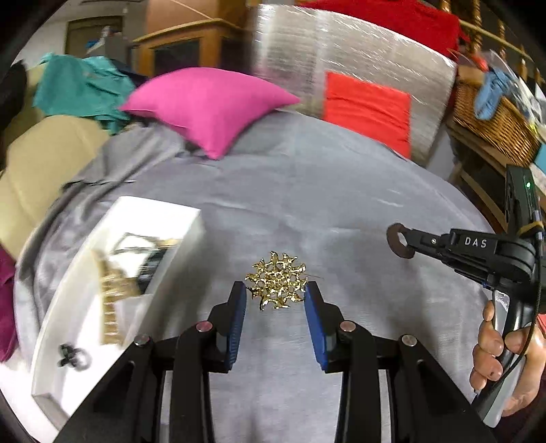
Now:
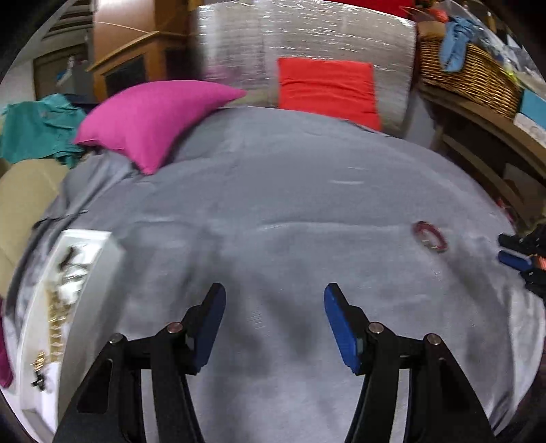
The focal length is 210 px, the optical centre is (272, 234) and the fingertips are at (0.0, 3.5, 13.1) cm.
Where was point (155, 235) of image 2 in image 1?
[232, 220]
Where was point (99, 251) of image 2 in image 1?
[190, 226]
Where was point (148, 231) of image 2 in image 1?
[224, 215]
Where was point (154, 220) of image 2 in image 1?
[225, 205]
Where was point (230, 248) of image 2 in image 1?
[307, 244]
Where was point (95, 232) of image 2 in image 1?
[175, 205]
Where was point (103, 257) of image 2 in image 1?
[188, 233]
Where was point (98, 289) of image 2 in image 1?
[178, 266]
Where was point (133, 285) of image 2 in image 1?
[217, 266]
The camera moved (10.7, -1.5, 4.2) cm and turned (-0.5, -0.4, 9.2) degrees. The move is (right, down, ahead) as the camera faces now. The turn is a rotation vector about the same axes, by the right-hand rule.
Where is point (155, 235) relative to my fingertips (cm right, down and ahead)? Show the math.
Match in image 1: (232, 220)
Lens distortion: too large to triangulate
Depth ≈ 26.8 cm
Right of the camera ≈ -16.9 cm
Down from the camera ≈ 0.2 cm
From the fingertips = (right, down, depth) - fingertips = (-16.9, 0.2, 26.8) - (0.0, 3.5, 13.1) = (-16.9, -3.3, 13.7) cm
Is that point where the fingertips would close? no
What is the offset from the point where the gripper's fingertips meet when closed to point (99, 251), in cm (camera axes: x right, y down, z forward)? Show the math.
Match in image 1: (190, 226)
Lens distortion: too large to triangulate
Depth ≈ 18.7 cm
Right of the camera ≈ -20.8 cm
Down from the camera ≈ 2.0 cm
From the fingertips = (right, down, depth) - fingertips = (-20.8, 2.0, 18.7) - (0.0, 3.5, 13.1) = (-20.8, -1.5, 5.6) cm
Is that point where the fingertips would close? no
